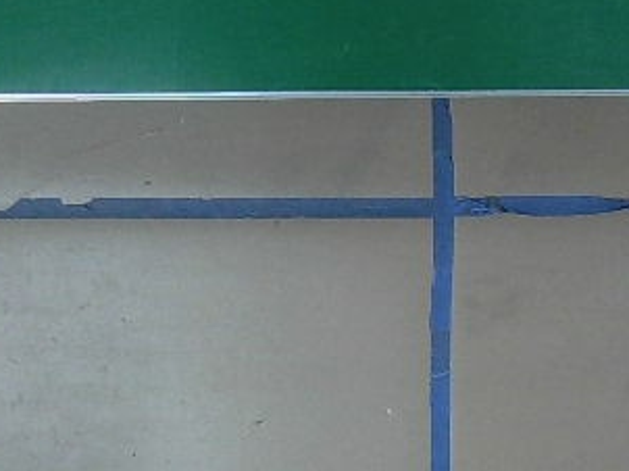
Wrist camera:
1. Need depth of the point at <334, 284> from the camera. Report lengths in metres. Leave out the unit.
0.49
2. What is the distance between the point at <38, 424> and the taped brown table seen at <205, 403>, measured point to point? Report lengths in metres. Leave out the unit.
0.09
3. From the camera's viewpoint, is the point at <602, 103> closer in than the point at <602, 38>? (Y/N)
N.
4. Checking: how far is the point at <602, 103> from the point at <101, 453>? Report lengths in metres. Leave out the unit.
0.31
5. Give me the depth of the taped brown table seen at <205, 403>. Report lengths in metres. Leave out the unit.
0.50
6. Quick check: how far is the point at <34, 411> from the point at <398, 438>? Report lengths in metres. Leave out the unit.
0.19
